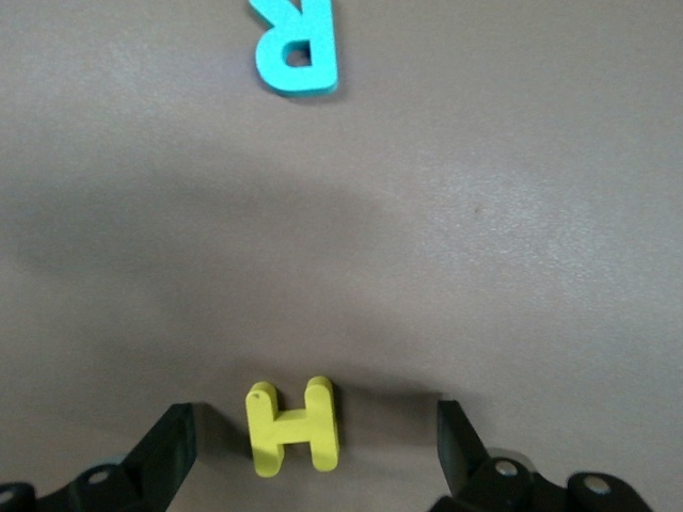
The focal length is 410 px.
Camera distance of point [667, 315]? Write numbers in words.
fifteen centimetres
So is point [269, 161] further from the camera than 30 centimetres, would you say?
no
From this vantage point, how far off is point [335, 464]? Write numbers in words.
fourteen centimetres
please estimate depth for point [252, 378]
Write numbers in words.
fifteen centimetres
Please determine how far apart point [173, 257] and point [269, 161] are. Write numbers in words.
five centimetres
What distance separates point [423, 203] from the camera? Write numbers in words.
fourteen centimetres
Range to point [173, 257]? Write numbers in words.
fourteen centimetres
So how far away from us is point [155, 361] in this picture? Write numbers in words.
fifteen centimetres
